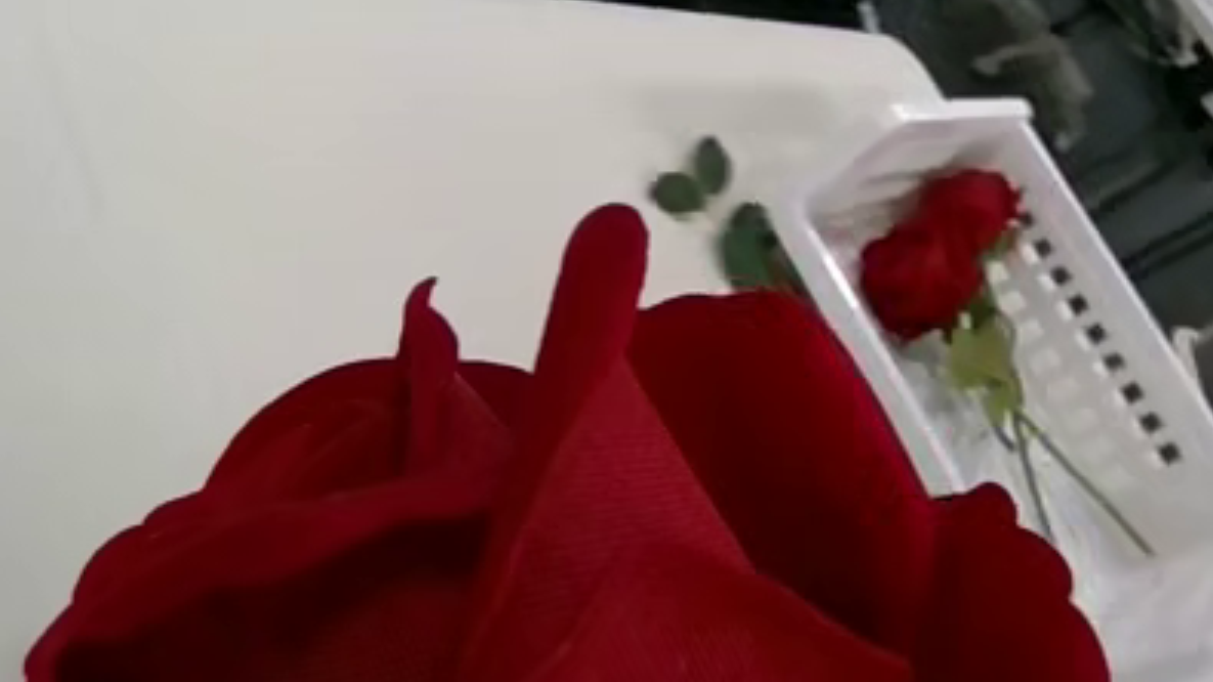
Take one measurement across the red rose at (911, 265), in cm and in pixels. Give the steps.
Physical span ≈ 7.5 cm
Endpoints: (888, 231), (953, 324)
Span in the image = √((953 − 888)² + (324 − 231)²) = 113 px
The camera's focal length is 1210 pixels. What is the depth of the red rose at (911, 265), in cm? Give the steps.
Distance from the camera = focal length × physical span ÷ span in the image = 1210 × 7.5 ÷ 113 = 80.3 cm
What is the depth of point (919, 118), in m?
0.765
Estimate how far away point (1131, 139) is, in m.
3.841
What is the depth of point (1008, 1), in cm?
386.9
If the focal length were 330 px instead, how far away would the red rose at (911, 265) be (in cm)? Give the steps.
Distance from the camera = focal length × physical span ÷ span in the image = 330 × 7.5 ÷ 113 = 21.9 cm
